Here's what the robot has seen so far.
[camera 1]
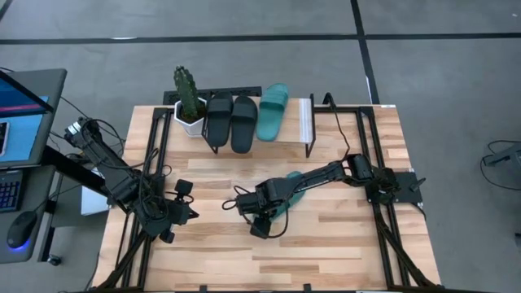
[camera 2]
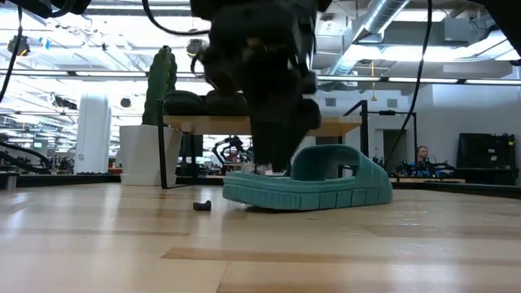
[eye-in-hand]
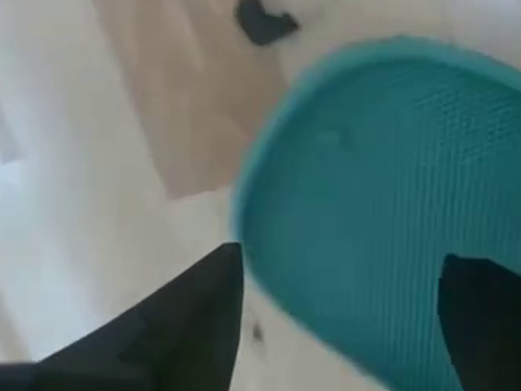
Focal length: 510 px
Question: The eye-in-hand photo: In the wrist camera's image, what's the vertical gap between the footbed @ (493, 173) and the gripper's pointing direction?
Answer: Up 1.1 centimetres.

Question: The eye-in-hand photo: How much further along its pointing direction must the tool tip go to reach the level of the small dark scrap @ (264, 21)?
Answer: 4.3 centimetres.

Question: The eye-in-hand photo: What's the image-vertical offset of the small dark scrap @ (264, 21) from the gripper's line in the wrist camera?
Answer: Up 4.7 centimetres.

